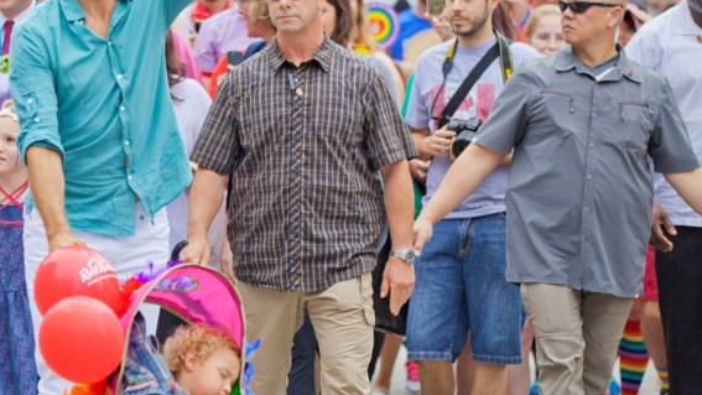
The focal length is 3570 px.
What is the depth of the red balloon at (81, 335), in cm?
1012.5
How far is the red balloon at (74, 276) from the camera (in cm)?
1046.9
